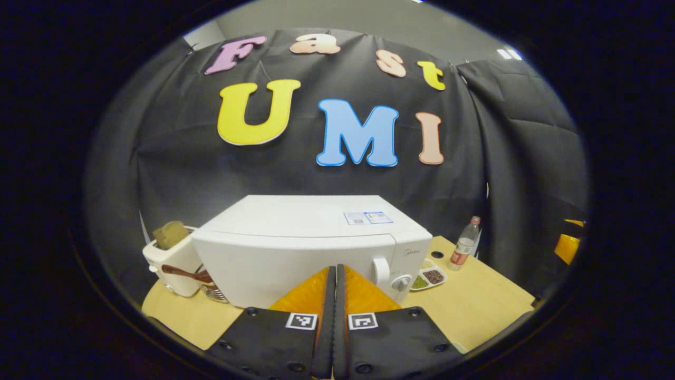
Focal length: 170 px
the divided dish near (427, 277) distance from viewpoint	0.421 m
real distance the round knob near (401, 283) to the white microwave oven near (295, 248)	0.216 m
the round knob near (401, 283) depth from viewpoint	0.264 m
